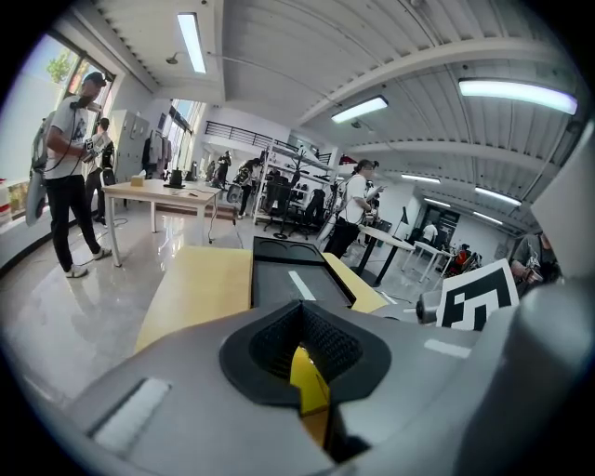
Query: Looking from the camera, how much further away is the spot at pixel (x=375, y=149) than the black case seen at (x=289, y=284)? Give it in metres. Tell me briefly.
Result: It's 7.69 m deeper.
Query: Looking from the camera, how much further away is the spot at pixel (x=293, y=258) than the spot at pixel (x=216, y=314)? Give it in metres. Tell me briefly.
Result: It's 0.32 m deeper.
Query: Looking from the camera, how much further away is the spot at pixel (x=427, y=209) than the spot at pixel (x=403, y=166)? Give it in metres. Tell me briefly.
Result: It's 3.56 m deeper.
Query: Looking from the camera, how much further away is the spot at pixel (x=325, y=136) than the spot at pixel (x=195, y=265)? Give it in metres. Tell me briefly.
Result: It's 8.47 m deeper.
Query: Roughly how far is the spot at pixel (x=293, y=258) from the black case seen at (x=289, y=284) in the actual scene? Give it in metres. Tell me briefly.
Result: About 0.20 m, straight-line.
